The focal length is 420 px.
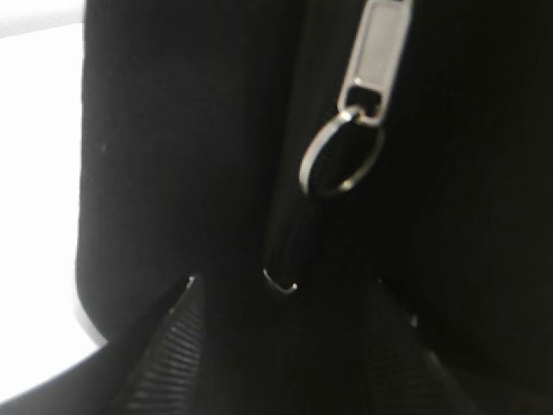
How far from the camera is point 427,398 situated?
7.6 cm

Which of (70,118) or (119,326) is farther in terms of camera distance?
(70,118)

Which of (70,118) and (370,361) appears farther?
(70,118)

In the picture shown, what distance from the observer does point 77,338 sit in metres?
0.135

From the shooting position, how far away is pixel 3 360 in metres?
0.126

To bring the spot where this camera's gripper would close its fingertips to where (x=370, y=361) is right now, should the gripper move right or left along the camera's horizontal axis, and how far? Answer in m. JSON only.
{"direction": "right", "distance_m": 0.022}

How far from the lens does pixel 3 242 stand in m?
0.159

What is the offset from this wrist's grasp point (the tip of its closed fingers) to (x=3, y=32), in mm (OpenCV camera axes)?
(-211, -154, 206)

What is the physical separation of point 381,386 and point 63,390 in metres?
0.069

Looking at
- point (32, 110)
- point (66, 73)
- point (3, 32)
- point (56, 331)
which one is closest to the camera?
point (56, 331)

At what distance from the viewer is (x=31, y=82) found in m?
0.259

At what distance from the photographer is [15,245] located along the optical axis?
159 millimetres

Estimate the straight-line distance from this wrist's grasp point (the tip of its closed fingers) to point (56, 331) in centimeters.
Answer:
7.4

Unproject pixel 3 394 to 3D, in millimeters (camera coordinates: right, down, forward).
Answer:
(-76, 56, 119)

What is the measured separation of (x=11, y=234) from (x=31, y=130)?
78 mm

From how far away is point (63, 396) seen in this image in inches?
2.52

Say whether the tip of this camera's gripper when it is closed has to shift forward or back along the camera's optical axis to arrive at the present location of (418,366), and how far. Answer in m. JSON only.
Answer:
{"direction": "back", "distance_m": 0.040}

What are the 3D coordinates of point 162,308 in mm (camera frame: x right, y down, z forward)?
(-26, 26, 96)

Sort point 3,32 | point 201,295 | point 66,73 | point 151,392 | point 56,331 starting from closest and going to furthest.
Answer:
point 151,392, point 201,295, point 56,331, point 66,73, point 3,32

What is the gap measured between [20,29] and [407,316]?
367 mm

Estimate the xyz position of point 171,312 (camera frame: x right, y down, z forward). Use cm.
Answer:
(-2.3, 2.6, 9.4)

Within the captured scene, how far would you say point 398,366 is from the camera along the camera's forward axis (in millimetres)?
91

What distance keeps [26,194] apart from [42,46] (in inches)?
6.51

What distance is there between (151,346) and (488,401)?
0.058 metres

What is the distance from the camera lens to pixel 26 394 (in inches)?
2.56

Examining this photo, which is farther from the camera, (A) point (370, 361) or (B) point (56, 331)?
(B) point (56, 331)
